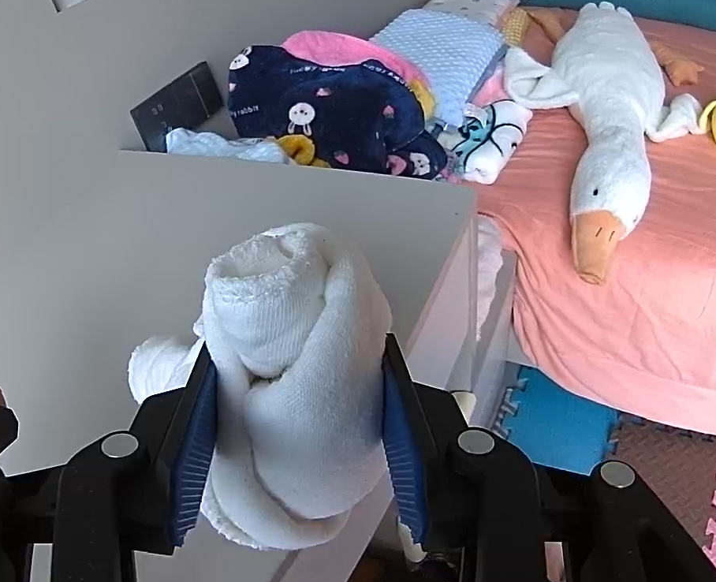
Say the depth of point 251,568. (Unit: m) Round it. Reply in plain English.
Point 251,568 has a depth from the camera of 0.22 m.
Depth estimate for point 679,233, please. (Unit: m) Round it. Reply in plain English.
Point 679,233 has a depth from the camera of 0.67 m.
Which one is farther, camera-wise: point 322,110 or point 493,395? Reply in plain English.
Of point 322,110 and point 493,395, the one with the larger depth is point 493,395.
